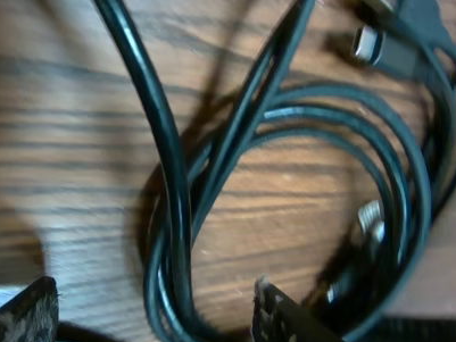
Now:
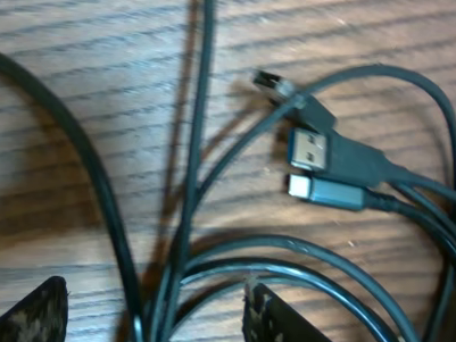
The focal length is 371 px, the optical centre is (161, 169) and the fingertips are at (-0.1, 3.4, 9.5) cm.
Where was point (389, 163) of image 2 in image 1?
[438, 24]
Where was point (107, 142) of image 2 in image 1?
out of view
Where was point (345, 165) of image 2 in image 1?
[412, 12]
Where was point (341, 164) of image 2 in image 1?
[410, 9]
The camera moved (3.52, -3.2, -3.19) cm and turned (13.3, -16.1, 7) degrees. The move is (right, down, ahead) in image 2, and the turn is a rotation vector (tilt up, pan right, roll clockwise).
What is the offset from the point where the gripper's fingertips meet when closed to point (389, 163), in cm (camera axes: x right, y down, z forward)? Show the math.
In image 1: (438, 24)
Lens distortion: small
Without the rotation = (438, 24) rotated by (-13.3, 16.1, -7) degrees = (590, 44)
Shift in x = 590 - 389 = 201 px
Pixels from centre = 590 - 161 = 429 px
Depth = (focal length · move right - pixels from centre · move ahead) / shift = (371 · 3.52 - 429 · (-3.19)) / 201 = (1305.92 - (-1368.51)) / 201 = 2674.43 / 201 = 13.3 cm
Right of the camera = (x - centre x) · depth / focal length = (389 - 161) · 13.3 / 371 = 8.2 cm
Down from the camera = (y - centre y) · depth / focal length = (163 - 169) · 13.3 / 371 = -0.2 cm
Offset = (right, down, depth) - fingertips = (8.2, -0.2, 13.3) - (-0.1, 3.4, 9.5) = (8.3, -3.6, 3.8) cm
Between the fingers? no
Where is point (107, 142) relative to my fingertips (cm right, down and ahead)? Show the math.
In image 1: out of view, so can't triangulate
Estimated depth ≈ 12.0 cm
Right of the camera = (x - centre x) · depth / focal length = (107 - 161) · 12.0 / 371 = -1.7 cm
Down from the camera = (y - centre y) · depth / focal length = (142 - 169) · 12.0 / 371 = -0.9 cm
Offset = (right, down, depth) - fingertips = (-1.7, -0.9, 12.0) - (-0.1, 3.4, 9.5) = (-1.6, -4.3, 2.5) cm
Between the fingers? no
